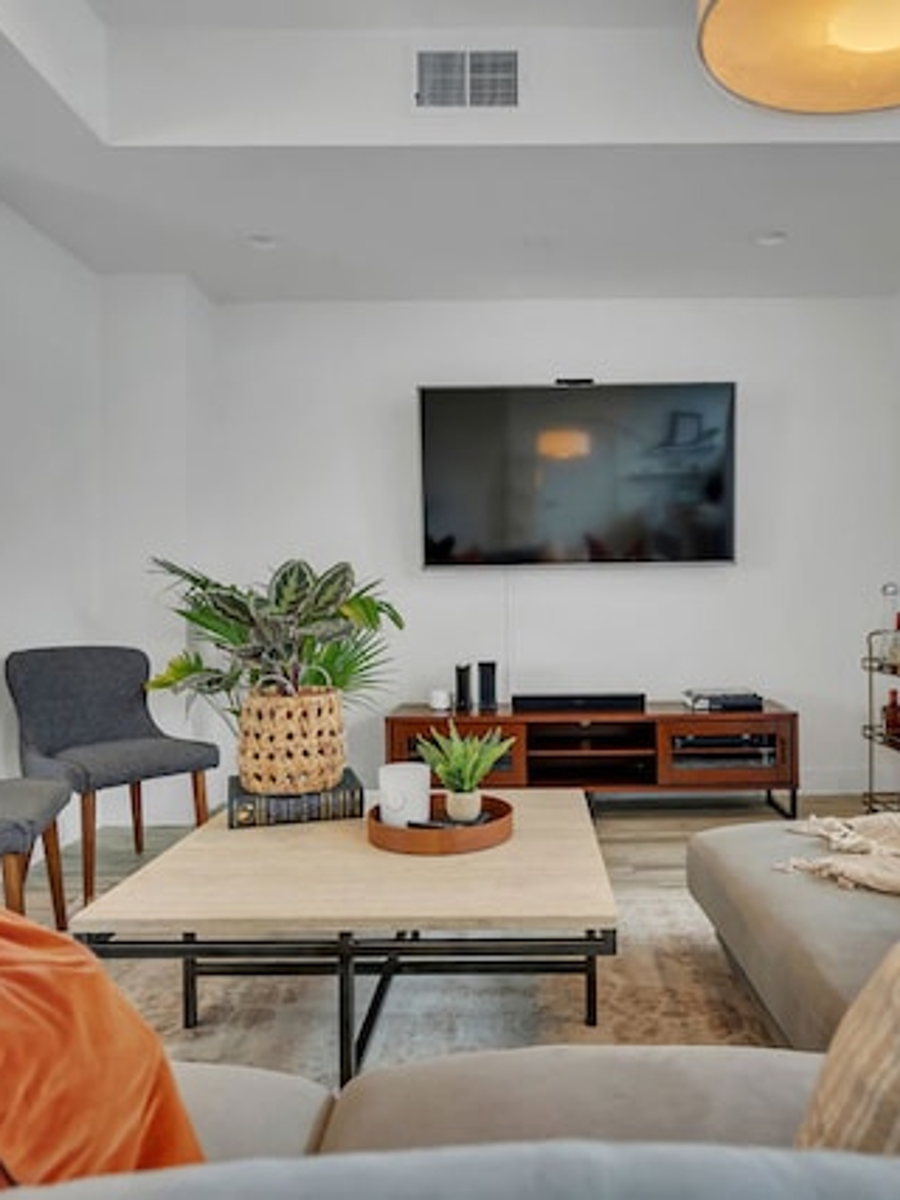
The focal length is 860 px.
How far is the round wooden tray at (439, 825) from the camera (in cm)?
186.3
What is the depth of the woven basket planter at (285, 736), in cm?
209.8
